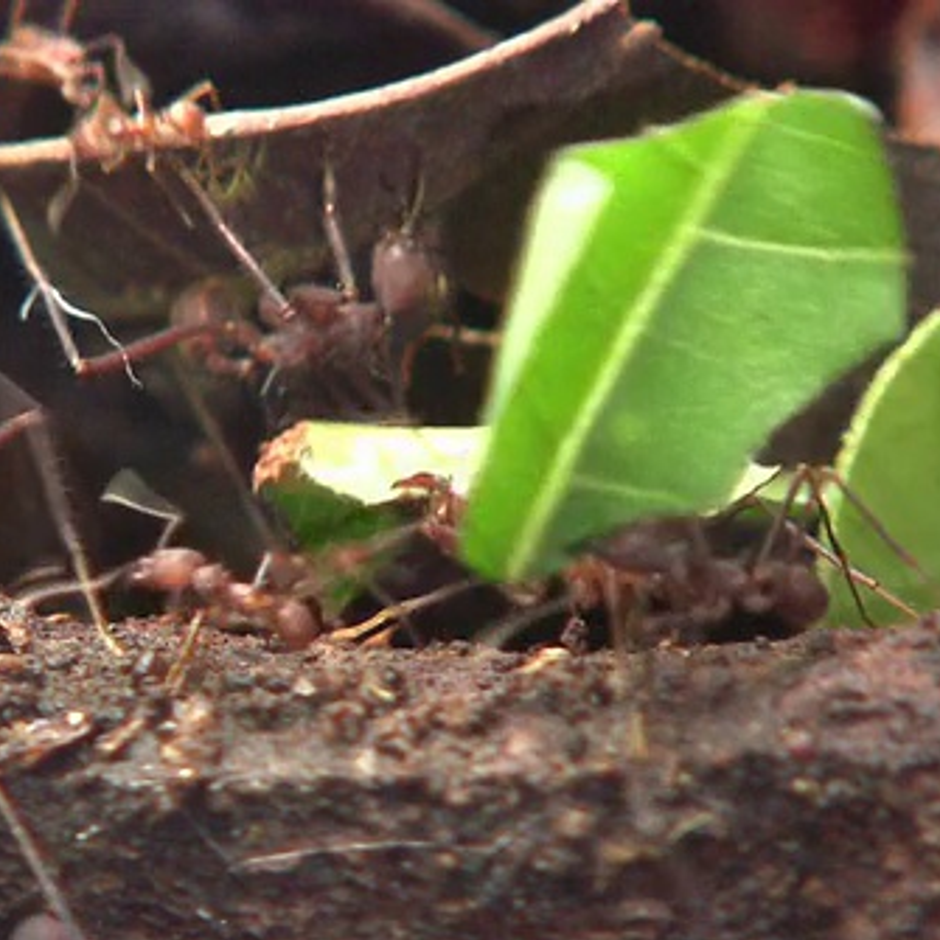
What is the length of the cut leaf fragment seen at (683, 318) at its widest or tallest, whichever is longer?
0.014 metres
